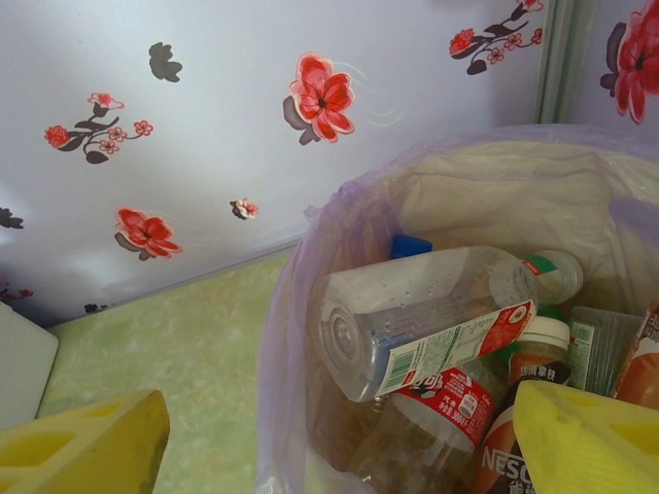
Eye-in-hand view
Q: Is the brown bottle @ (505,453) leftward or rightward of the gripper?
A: Hmm, right.
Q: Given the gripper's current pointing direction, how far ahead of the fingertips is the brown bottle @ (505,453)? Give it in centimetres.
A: Roughly 9.0 cm.
